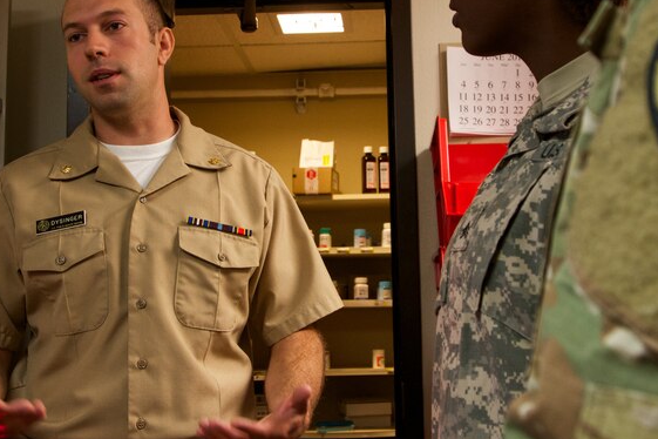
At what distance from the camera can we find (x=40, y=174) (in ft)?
7.01

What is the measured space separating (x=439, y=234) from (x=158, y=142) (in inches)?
43.7

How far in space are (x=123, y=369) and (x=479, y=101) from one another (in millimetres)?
1637

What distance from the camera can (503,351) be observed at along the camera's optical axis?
112 centimetres

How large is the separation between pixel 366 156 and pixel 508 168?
422 centimetres

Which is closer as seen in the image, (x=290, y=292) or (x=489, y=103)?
(x=290, y=292)

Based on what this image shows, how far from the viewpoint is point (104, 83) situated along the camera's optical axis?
210 cm

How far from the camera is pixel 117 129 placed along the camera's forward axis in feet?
7.17

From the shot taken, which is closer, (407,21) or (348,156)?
(407,21)

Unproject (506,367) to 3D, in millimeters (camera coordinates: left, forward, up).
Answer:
(-246, 1110, -205)

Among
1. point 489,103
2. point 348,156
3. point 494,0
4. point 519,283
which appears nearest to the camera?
point 519,283

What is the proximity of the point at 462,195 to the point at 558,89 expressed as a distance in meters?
1.19

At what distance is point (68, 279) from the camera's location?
197 centimetres

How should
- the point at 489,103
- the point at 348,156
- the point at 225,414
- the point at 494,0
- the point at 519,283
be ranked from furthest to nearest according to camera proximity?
1. the point at 348,156
2. the point at 489,103
3. the point at 225,414
4. the point at 494,0
5. the point at 519,283

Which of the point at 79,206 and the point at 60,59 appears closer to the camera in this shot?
the point at 79,206

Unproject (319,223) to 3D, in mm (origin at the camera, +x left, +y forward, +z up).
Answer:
(67, 5885, -29)

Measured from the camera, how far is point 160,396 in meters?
1.87

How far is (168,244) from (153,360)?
0.29 meters

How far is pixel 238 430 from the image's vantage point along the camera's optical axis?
5.00 feet

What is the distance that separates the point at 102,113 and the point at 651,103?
1.88m

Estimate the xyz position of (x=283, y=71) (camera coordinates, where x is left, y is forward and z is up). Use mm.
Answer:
(350, 6109, 1137)

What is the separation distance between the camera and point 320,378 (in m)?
2.08

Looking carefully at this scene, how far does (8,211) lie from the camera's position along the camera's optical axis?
82.7 inches
